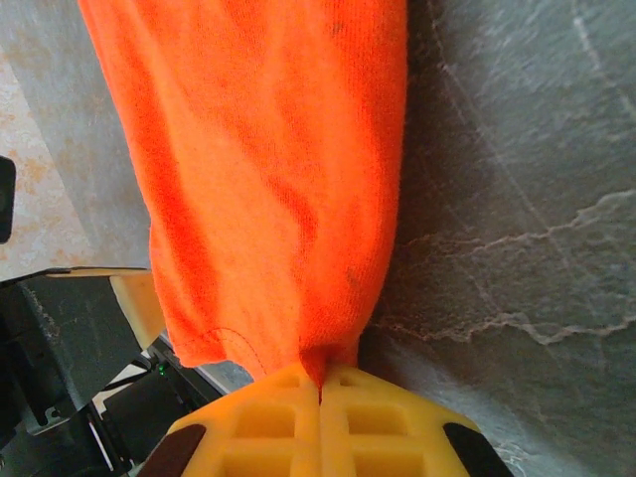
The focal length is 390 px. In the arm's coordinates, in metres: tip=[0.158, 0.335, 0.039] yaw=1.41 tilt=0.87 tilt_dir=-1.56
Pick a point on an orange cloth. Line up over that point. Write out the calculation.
Orange cloth: pixel (261, 106)
Where the gripper would land: (389, 333)
Gap right in the image: about -0.040 m
Gap up in the image: about 0.054 m
Image right, in the arm's axes = (cos(yaw), sin(yaw)) = (cos(1.41), sin(1.41)) = (0.160, 0.987)
Image up, in the arm's axes = (-sin(yaw), cos(yaw)) = (-0.987, 0.160)
Move = gap right * image right + gap up * image up = -0.040 * (0.160, 0.987) + 0.054 * (-0.987, 0.160) = (-0.060, -0.031) m
Target = tip + move = (0.158, 0.335) + (-0.060, -0.031) = (0.098, 0.304) m
Distance to move = sqrt((-0.060)^2 + (-0.031)^2) = 0.068 m
Already lined up (within 0.02 m)? 0.068 >= 0.02, so no
